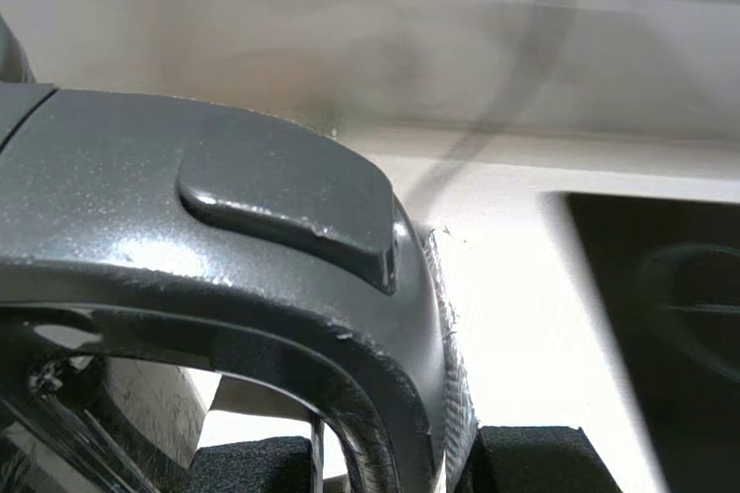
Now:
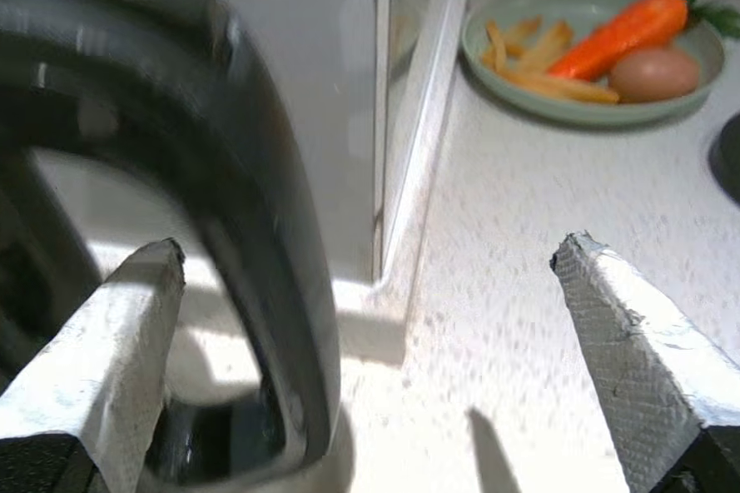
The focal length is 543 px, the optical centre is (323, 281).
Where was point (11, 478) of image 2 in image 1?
on the gripper
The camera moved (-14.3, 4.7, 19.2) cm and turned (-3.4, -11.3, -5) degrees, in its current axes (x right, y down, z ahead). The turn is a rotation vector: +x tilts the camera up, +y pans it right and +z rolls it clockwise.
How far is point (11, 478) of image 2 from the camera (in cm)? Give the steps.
Match in image 1: it moves with the camera, so can't triangulate
Estimated depth ~ 7.3 cm
